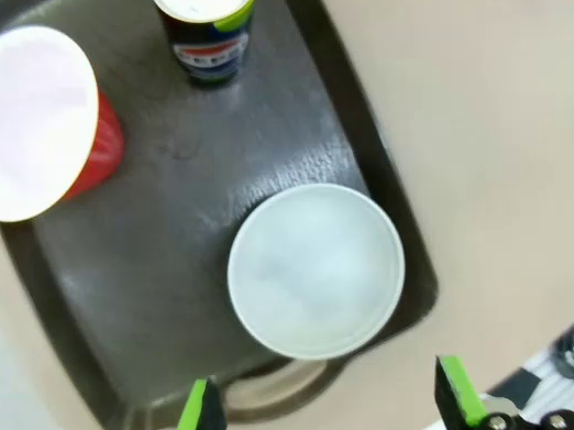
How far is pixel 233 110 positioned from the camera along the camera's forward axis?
0.29 meters

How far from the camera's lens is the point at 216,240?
0.30 m

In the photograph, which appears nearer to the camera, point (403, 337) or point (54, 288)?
point (54, 288)

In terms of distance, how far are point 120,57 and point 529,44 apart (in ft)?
1.24

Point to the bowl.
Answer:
(317, 272)

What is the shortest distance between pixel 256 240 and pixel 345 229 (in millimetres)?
64

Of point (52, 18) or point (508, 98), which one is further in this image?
point (508, 98)

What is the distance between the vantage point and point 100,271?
28.0 cm

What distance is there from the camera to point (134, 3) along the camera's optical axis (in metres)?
0.27

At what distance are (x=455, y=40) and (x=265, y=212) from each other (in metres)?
0.23

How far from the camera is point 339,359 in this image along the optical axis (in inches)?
12.35

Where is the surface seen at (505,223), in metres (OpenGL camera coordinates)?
(0.205, -0.007, -0.336)

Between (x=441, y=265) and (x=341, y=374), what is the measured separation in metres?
0.13

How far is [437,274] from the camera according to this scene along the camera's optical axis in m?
0.33

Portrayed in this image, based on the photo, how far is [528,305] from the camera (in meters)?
0.35

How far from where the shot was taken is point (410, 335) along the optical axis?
0.33 meters

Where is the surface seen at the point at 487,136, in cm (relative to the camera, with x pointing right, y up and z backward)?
(18.1, 7.2, -32.6)
